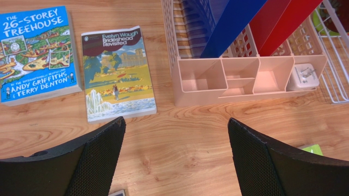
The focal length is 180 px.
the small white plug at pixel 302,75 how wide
6.1 cm
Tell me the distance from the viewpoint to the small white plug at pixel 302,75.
37.8 cm
